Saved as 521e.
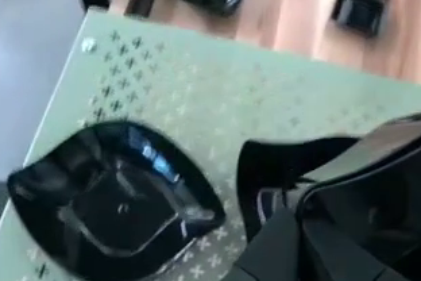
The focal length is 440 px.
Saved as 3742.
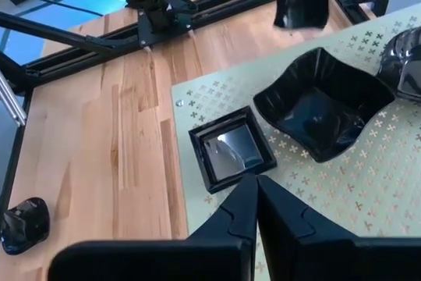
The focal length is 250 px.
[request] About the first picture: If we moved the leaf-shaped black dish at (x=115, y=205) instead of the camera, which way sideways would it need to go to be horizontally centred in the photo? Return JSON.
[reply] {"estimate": "right"}
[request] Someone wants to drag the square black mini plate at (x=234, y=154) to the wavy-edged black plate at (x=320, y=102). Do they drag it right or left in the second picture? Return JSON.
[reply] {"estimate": "right"}
